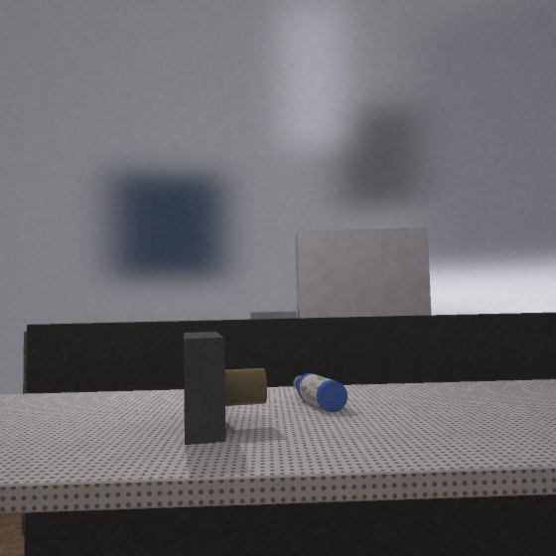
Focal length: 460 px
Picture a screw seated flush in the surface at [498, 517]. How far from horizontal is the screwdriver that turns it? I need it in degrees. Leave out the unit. 0
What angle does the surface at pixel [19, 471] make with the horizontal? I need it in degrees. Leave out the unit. 0
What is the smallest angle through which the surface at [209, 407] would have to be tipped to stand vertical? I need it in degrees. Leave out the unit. 0
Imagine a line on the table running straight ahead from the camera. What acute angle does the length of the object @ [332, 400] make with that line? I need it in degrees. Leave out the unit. 19
